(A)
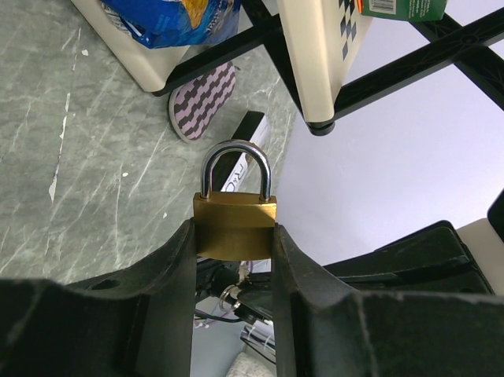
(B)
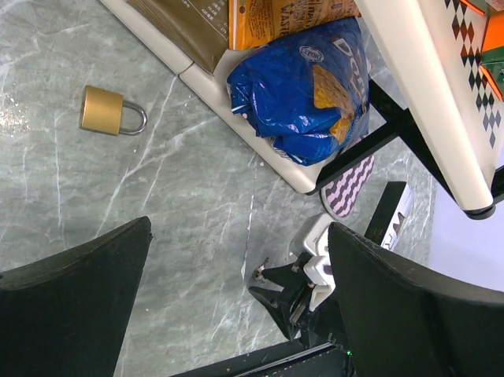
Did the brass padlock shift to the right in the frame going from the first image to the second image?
no
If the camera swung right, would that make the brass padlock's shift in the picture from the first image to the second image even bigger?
yes
